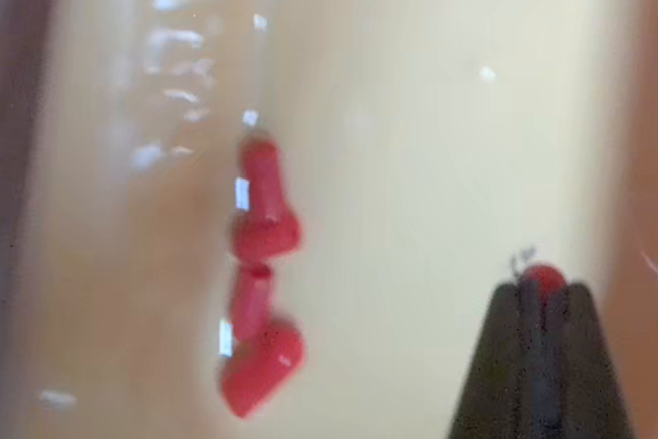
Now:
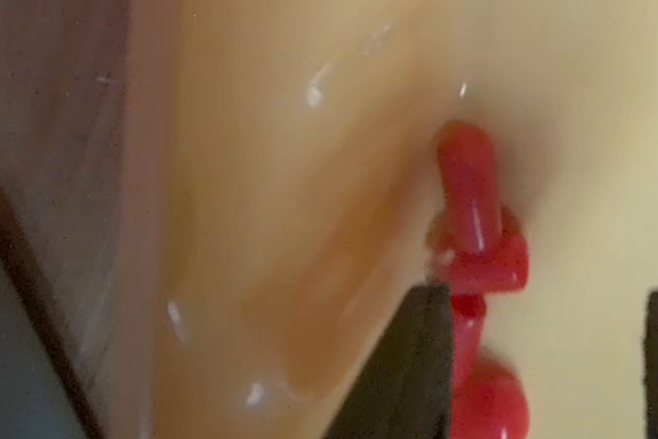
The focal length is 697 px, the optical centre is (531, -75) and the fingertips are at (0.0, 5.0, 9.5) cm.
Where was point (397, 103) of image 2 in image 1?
[210, 132]
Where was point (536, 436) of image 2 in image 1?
[311, 358]
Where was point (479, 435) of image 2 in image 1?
[268, 365]
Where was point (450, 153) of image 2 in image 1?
[249, 161]
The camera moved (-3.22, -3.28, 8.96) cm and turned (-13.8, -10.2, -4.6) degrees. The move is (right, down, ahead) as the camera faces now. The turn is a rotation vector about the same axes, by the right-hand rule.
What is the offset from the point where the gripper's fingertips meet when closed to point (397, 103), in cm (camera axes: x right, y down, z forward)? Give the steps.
In image 1: (210, 132)
Lens distortion: small
With the camera's turn undone = (210, 132) rotated by (13.8, 10.2, 4.6) degrees = (352, -68)
Parallax in y = -68 − 103 = -171 px
Pixels from centre = -68 − (-75) = 7 px
Depth = (focal length × move down − pixels from centre × move ahead) / parallax = (697 × (-3.28) − 7 × 8.96) / (-171) = (-2286.16 − 62.72) / (-171) = -2348.88 / (-171) = 13.7 cm
Right of the camera ≈ -2.6 cm
Down from the camera ≈ 3.3 cm
Offset = (right, down, depth) − fingertips = (-2.6, 3.3, 13.7) − (0.0, 5.0, 9.5) = (-2.6, -1.7, 4.2) cm
Would the fingertips close on that exact spot? no
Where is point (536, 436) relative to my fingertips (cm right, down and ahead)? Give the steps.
In image 1: (311, 358)
Lens distortion: small
With the camera's turn undone = (311, 358) rotated by (13.8, 10.2, 4.6) degrees = (434, 129)
Parallax in y = 129 − 436 = -307 px
Pixels from centre = 129 − (-75) = 204 px
Depth = (focal length × move down − pixels from centre × move ahead) / parallax = (697 × (-3.28) − 204 × 8.96) / (-307) = (-2286.16 − 1827.84) / (-307) = -4114 / (-307) = 13.4 cm
Right of the camera ≈ 0.1 cm
Down from the camera ≈ 9.2 cm
Offset = (right, down, depth) − fingertips = (0.1, 9.2, 13.4) − (0.0, 5.0, 9.5) = (0.1, 4.2, 3.9) cm
Would the fingertips close on that exact spot? no
